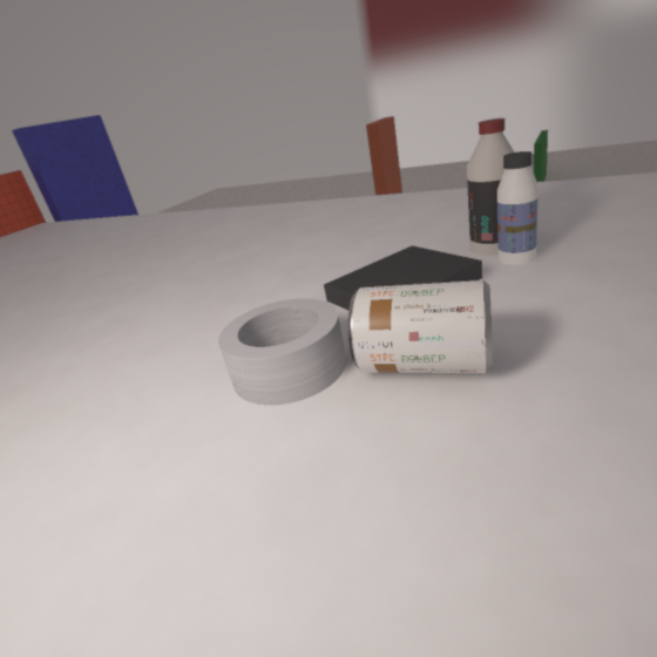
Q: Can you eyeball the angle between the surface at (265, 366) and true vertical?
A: approximately 0 deg
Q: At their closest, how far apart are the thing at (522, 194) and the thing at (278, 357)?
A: approximately 250 millimetres
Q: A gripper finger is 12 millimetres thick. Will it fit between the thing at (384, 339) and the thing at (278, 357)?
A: yes
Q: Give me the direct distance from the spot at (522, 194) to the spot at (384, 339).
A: approximately 281 millimetres
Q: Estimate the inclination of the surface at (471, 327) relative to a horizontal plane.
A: approximately 62 deg
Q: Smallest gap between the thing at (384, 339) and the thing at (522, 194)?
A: approximately 183 millimetres
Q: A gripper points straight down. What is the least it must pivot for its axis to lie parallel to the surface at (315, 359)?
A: approximately 0 deg
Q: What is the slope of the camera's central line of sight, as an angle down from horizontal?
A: approximately 27 deg
